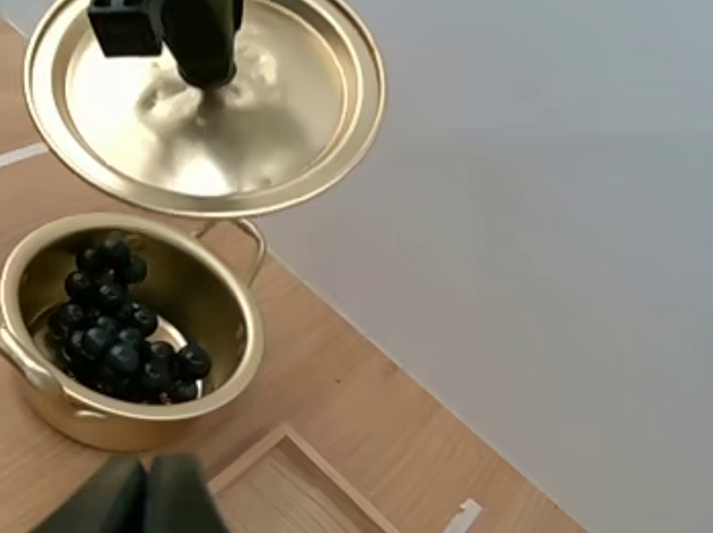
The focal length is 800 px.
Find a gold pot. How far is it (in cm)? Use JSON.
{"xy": [203, 305], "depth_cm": 55.2}
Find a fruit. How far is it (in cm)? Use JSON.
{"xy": [193, 364], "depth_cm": 49.0}
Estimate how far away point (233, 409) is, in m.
0.550
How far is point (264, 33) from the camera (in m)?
0.409
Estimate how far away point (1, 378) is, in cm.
50.3
